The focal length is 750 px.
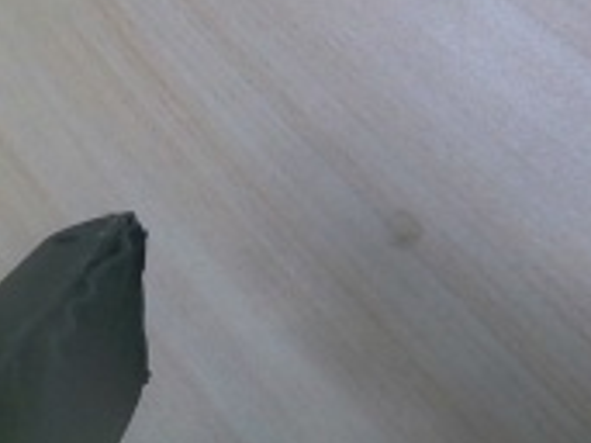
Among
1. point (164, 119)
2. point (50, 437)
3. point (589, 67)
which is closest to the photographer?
point (50, 437)

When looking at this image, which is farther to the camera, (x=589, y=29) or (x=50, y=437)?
(x=589, y=29)

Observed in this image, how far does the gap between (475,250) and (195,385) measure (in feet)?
0.172

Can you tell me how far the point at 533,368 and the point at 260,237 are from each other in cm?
5.0

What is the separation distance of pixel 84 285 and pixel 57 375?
1.1 cm

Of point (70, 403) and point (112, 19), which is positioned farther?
point (112, 19)

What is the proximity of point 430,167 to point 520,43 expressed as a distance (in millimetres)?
25

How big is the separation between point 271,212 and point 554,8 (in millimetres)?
57

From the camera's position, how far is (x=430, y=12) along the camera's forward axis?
126mm

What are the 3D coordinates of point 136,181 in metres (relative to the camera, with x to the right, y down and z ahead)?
(-0.029, -0.007, 0.142)

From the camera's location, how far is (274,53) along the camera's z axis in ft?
0.445

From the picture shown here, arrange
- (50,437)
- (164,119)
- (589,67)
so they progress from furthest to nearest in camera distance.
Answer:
1. (164,119)
2. (589,67)
3. (50,437)

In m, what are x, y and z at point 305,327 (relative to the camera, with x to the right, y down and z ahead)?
(0.002, 0.017, 0.123)

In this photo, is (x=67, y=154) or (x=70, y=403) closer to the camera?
(x=70, y=403)

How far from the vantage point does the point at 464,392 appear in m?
0.112

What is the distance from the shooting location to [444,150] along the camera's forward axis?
4.73 inches

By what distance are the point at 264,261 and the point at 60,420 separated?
0.057 meters

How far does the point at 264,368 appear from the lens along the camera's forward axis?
0.125m

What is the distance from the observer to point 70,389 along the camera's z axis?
0.257 ft

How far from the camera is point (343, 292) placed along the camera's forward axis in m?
0.122

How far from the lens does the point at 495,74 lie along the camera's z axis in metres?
0.119

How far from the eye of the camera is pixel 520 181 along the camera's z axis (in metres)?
0.114

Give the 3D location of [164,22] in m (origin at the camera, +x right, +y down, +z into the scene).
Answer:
(-0.025, -0.039, 0.147)
